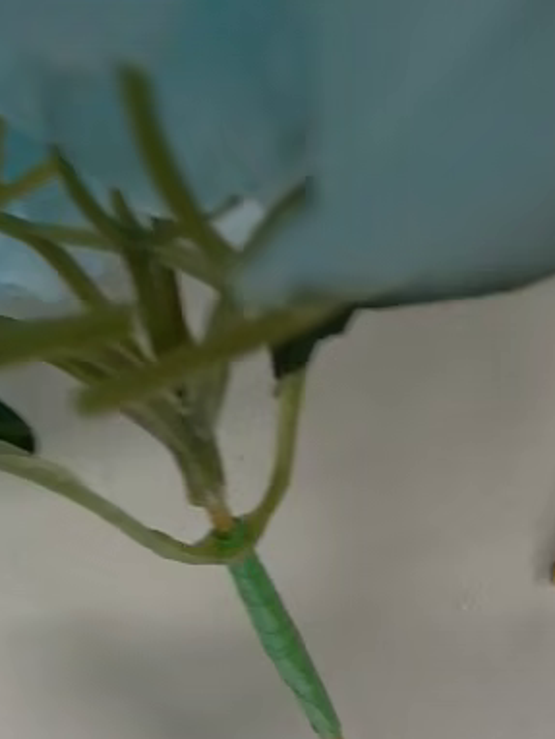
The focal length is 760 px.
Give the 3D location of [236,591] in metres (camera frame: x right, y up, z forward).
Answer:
(-0.008, -0.043, 0.148)

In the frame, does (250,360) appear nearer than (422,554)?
Yes

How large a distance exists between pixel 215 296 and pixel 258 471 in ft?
0.112

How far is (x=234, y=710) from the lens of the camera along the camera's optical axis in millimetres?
158

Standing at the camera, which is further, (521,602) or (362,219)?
(521,602)

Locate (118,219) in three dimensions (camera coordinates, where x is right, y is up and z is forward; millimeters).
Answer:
(-25, 24, 121)

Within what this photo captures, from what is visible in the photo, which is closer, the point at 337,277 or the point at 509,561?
the point at 337,277

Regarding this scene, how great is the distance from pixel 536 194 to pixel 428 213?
20 mm

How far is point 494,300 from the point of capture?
0.135 metres

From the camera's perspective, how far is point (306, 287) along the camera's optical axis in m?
0.128

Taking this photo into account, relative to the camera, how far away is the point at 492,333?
0.137m

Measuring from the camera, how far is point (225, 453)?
0.451 feet

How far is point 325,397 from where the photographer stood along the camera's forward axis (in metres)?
0.137

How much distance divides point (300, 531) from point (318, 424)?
22mm

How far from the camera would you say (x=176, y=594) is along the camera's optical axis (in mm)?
146

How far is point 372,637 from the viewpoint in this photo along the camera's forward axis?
156mm

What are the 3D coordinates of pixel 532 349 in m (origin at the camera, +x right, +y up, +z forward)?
(0.047, 0.004, 0.140)

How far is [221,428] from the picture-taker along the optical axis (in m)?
0.136

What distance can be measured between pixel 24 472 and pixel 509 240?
0.311ft

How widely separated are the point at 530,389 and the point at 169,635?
84 mm
